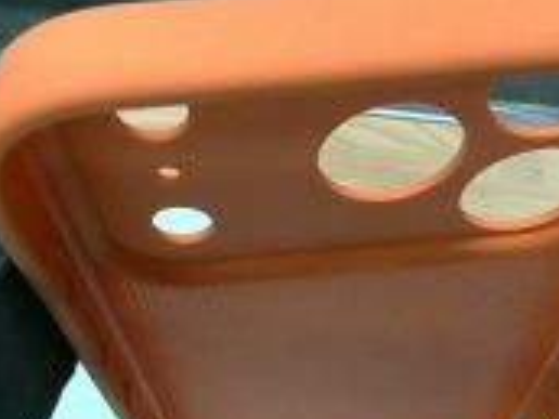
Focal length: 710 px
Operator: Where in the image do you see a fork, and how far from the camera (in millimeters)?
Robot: not in view
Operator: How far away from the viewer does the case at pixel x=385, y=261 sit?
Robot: 85 mm
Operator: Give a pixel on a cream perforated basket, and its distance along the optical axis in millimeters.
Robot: not in this picture
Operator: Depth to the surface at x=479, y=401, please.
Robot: 129 mm
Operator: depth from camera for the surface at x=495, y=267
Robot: 86 mm
